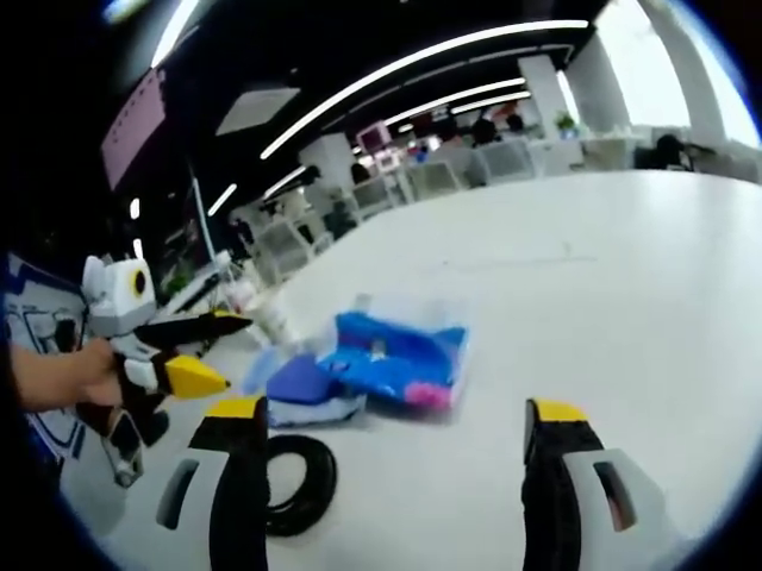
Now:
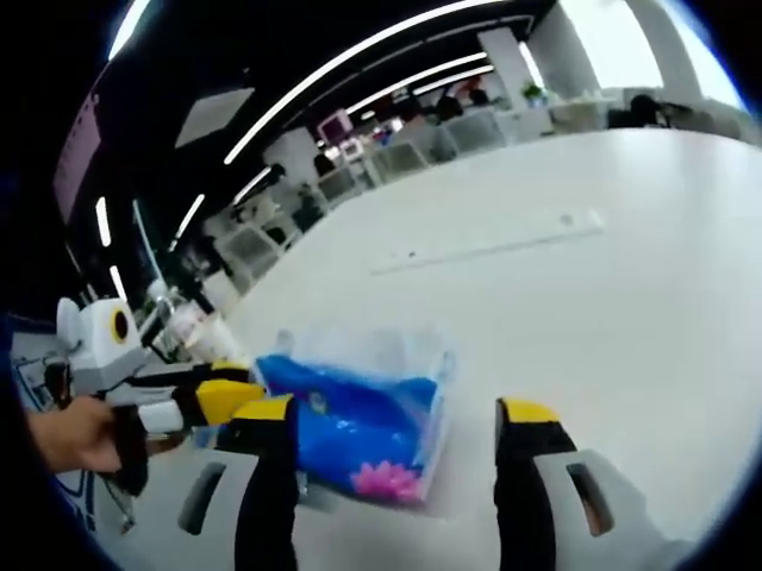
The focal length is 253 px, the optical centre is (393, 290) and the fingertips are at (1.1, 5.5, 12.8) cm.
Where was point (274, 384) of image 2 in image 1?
[345, 334]
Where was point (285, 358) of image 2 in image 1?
[360, 314]
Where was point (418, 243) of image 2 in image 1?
[451, 254]
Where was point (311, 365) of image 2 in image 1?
[378, 320]
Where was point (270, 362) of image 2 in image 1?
[347, 317]
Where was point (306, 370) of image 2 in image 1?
[375, 323]
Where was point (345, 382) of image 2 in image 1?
[400, 331]
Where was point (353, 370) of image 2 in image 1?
[405, 323]
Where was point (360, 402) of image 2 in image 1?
[409, 344]
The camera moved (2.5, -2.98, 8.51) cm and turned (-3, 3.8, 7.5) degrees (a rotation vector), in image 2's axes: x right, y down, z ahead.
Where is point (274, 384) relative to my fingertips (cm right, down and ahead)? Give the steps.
Match in image 1: (345, 334)
Lens distortion: too large to triangulate
Depth by eye ≈ 15.4 cm
Right of the camera ≈ -8.3 cm
Down from the camera ≈ 6.6 cm
Offset = (right, down, depth) - fingertips = (-8.3, 6.6, 15.4) - (1.1, 5.5, 12.8) = (-9.4, 1.1, 2.6) cm
Between the fingers? no
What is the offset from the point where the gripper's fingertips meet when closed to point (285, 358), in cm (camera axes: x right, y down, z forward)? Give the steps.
Match in image 1: (360, 314)
Lens distortion: too large to triangulate
Depth by eye ≈ 15.2 cm
Right of the camera ≈ -7.1 cm
Down from the camera ≈ 4.5 cm
Offset = (right, down, depth) - fingertips = (-7.1, 4.5, 15.2) - (1.1, 5.5, 12.8) = (-8.2, -1.0, 2.4) cm
Between the fingers? no
